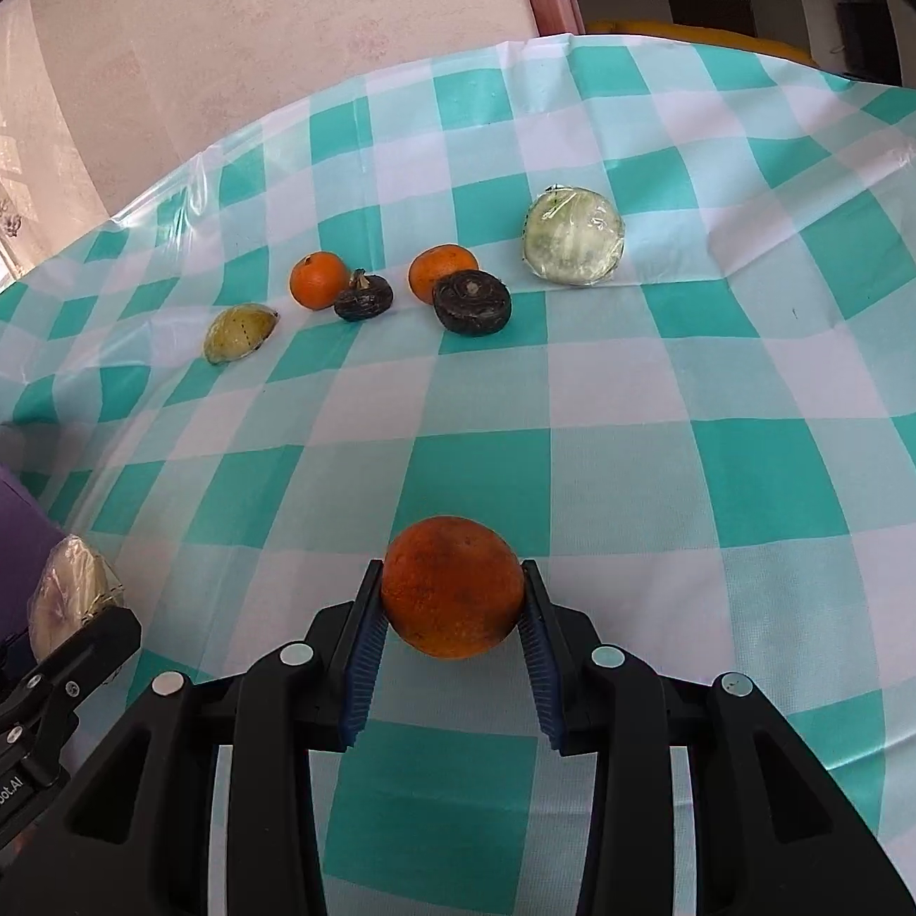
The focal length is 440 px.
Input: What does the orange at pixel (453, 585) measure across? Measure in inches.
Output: 1.4 in.
